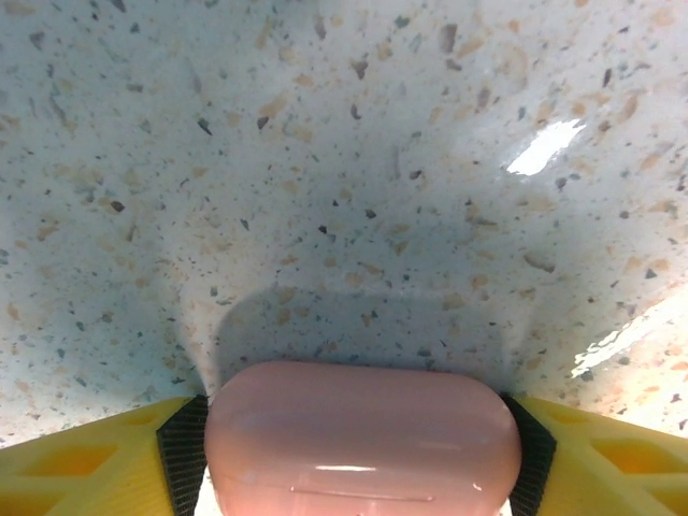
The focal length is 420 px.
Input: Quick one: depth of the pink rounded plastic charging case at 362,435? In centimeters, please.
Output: I'd say 7.1 cm.
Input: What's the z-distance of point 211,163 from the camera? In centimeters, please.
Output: Roughly 6.7 cm.
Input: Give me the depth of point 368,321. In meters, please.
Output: Around 0.081 m.
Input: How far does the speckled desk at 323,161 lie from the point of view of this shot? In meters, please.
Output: It's roughly 0.066 m from the lens.
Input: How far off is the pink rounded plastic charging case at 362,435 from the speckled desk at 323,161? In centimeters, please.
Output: Roughly 4.6 cm in a straight line.
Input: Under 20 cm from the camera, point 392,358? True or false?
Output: True.
